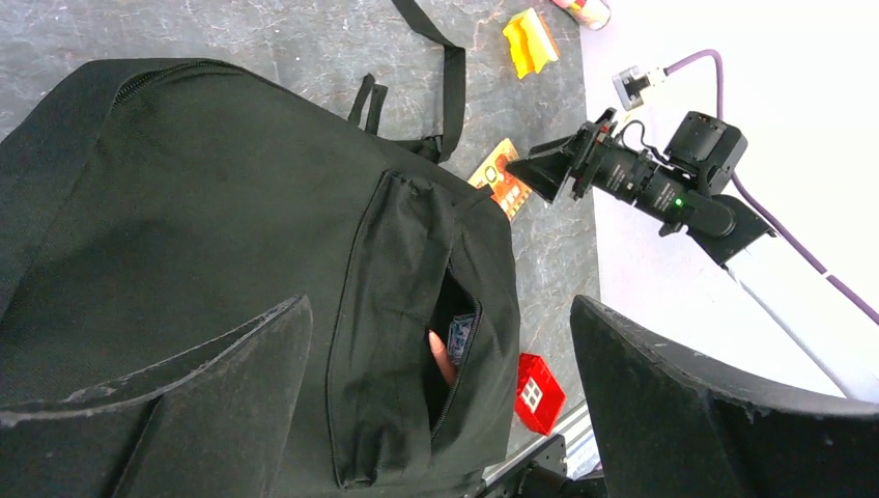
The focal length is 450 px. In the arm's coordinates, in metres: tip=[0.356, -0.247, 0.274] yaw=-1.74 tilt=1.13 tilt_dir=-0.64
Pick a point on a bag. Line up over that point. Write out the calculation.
Bag: pixel (205, 201)
Spot straight below the gripper: (243, 294)
Gap right in the picture ≈ -0.024 m
Gap up in the picture ≈ 0.054 m
Picture right, in the arm's axes = (cos(yaw), sin(yaw)) = (cos(-1.74), sin(-1.74)) = (-0.168, -0.986)
Picture up, in the arm's axes = (-sin(yaw), cos(yaw)) = (0.986, -0.168)
Move = gap right × picture right + gap up × picture up = -0.024 × (-0.168, -0.986) + 0.054 × (0.986, -0.168) = (0.057, 0.015) m
Target = tip + move = (0.356, -0.247) + (0.057, 0.015) = (0.413, -0.232) m
Length of the move = √(0.057² + 0.015²) = 0.059 m
Lined up before the move (within 0.02 m)? 0.059 ≥ 0.02, so no
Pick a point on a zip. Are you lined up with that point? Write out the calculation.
Zip: pixel (477, 306)
Spot straight below the gripper: (243, 294)
Gap right in the picture ≈ 0.144 m
Gap up in the picture ≈ -0.013 m
Picture right, in the arm's axes = (cos(yaw), sin(yaw)) = (cos(-1.74), sin(-1.74)) = (-0.168, -0.986)
Picture up, in the arm's axes = (-sin(yaw), cos(yaw)) = (0.986, -0.168)
Move = gap right × picture right + gap up × picture up = 0.144 × (-0.168, -0.986) + (-0.013) × (0.986, -0.168) = (-0.037, -0.140) m
Target = tip + move = (0.356, -0.247) + (-0.037, -0.140) = (0.319, -0.387) m
Length of the move = √((-0.037)² + (-0.140)²) = 0.145 m
Lined up (within 0.02 m)? 0.145 ≥ 0.02, so no
